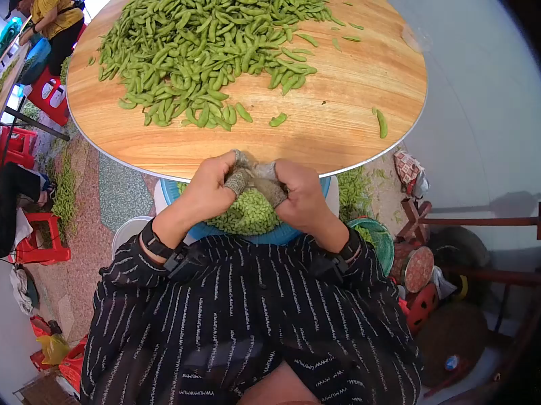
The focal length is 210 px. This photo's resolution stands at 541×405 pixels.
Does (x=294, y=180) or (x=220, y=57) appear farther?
(x=220, y=57)

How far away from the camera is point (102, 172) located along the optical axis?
39.04 inches

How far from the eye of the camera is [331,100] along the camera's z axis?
340 mm

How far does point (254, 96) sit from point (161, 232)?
10.46 inches

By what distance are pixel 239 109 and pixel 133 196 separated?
101.9cm

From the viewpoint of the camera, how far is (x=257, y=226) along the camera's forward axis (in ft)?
1.818

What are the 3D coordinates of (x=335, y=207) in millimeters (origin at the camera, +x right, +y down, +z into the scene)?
(184, 14, 567)

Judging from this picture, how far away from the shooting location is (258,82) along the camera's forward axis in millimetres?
329

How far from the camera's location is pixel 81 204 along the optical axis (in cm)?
95.8

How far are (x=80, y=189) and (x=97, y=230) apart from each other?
330mm

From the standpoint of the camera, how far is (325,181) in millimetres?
479

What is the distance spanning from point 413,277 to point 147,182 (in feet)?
5.016

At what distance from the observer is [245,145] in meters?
0.321

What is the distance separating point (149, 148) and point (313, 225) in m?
0.293

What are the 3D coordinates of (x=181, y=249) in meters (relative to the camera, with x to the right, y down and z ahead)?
(-0.116, 0.063, 0.250)

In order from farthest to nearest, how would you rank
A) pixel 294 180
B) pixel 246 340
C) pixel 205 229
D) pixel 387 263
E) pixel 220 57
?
pixel 387 263
pixel 205 229
pixel 220 57
pixel 294 180
pixel 246 340

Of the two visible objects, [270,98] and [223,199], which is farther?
[270,98]

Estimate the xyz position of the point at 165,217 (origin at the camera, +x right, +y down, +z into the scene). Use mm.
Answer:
(-128, 20, 231)

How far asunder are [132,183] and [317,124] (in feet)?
3.646

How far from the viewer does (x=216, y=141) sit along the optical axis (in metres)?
0.317

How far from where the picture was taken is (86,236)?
95.4cm

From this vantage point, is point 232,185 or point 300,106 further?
point 300,106

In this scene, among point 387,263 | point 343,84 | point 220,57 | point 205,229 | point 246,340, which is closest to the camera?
point 246,340
